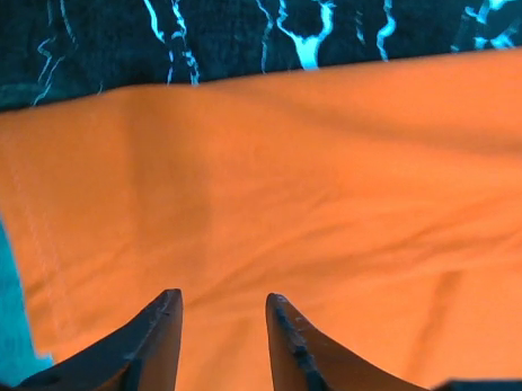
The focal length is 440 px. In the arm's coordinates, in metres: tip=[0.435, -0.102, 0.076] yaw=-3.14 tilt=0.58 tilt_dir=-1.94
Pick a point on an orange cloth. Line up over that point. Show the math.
Orange cloth: at (406, 196)
Going straight down, the gripper lands at: (195, 247)
Gap right in the picture ≈ 0.104 m
Gap up in the picture ≈ 0.021 m
Picture right, in the arm's axes = (cos(yaw), sin(yaw)) = (cos(-3.14), sin(-3.14)) = (-1.000, -0.002)
Picture up, in the arm's axes = (-sin(yaw), cos(yaw)) = (0.002, -1.000)
Move = gap right · picture right + gap up · picture up = 0.104 · (-1.000, -0.002) + 0.021 · (0.002, -1.000) = (-0.104, -0.021) m
Target = tip + move = (0.435, -0.102) + (-0.104, -0.021) = (0.331, -0.123) m
Distance to move = √((-0.104)² + (-0.021)²) = 0.106 m
Lined up to begin with (within 0.02 m)? 0.106 ≥ 0.02, so no
